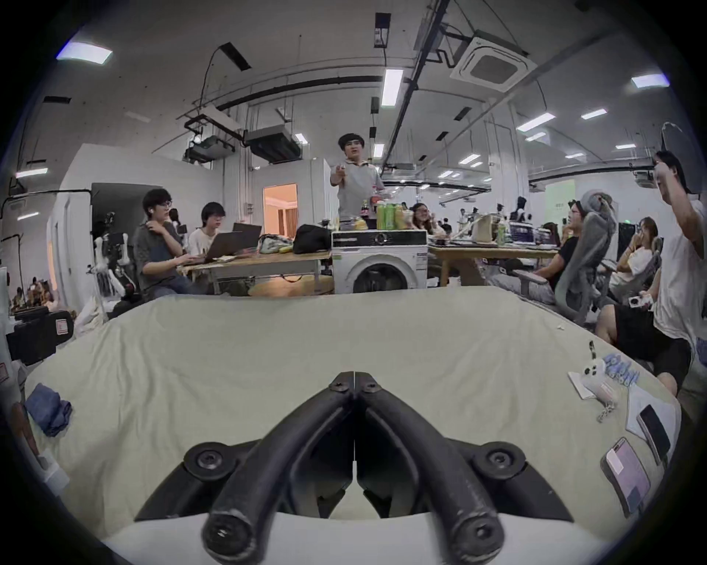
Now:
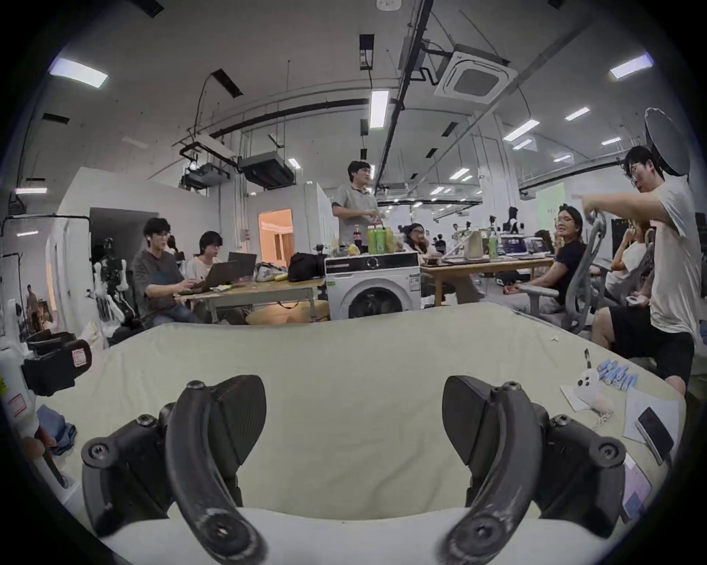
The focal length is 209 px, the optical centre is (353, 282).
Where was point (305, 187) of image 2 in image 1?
[312, 162]
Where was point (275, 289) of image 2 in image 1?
[280, 260]
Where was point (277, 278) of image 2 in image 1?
[281, 250]
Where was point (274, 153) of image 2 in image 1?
[281, 127]
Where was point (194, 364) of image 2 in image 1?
[194, 336]
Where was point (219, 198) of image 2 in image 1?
[223, 171]
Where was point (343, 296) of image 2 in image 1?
[348, 271]
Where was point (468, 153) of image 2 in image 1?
[480, 139]
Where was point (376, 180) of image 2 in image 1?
[383, 159]
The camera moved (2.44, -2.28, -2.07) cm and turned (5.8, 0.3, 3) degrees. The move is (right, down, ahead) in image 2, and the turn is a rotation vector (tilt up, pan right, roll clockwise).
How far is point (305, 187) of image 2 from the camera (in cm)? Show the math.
Same point in image 1: (312, 162)
Lens distortion: too large to triangulate
Depth by eye: about 584.8 cm
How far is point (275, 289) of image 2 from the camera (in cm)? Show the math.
Same point in image 1: (280, 260)
Lens distortion: small
Without the rotation = (280, 260) rotated by (-5.8, -0.3, -3) degrees = (279, 285)
Parallax in x = 279 - 275 = 4 px, too small to triangulate
Depth by eye: about 105.4 cm
